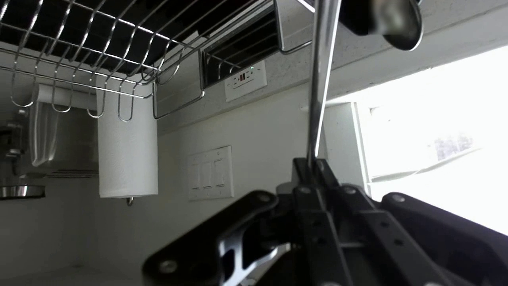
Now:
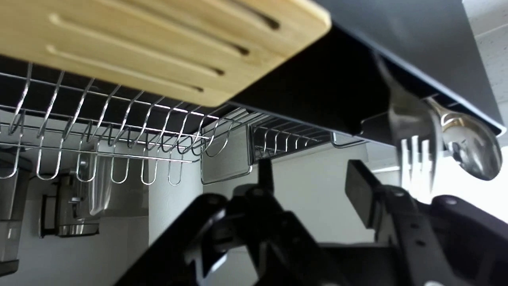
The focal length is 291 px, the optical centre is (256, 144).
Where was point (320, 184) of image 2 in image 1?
[274, 124]
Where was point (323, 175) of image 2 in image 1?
[277, 115]
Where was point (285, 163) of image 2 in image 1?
[241, 107]
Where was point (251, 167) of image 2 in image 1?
[203, 91]
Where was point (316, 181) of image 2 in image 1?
[270, 121]
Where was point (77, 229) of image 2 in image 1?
[20, 191]
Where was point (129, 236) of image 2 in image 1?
[80, 200]
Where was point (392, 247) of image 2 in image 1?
on the gripper
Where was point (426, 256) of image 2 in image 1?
on the gripper
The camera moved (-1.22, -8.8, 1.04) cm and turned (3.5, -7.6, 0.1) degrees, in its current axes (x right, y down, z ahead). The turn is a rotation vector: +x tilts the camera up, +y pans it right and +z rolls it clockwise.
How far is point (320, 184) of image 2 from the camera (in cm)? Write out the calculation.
In image 1: (274, 124)
Lens distortion: small
Without the rotation = (274, 124) rotated by (-3.5, 7.6, -0.1) degrees = (313, 142)
Parallax in y = 142 - 184 = -42 px
Pixels from centre = 142 - 144 = -2 px
Depth = (focal length * move down - pixels from centre * move ahead) / parallax = (291 * (-8.8) - (-2) * 1.04) / (-42) = (-2560.8 - (-2.08)) / (-42) = -2558.72 / (-42) = 60.9 cm
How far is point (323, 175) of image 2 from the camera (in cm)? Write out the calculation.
In image 1: (277, 115)
Lens distortion: small
Without the rotation = (277, 115) rotated by (-3.5, 7.6, -0.1) degrees = (316, 132)
Parallax in y = 132 - 175 = -43 px
Pixels from centre = 132 - 144 = -12 px
Depth = (focal length * move down - pixels from centre * move ahead) / parallax = (291 * (-8.8) - (-12) * 1.04) / (-43) = (-2560.8 - (-12.48)) / (-43) = -2548.32 / (-43) = 59.3 cm
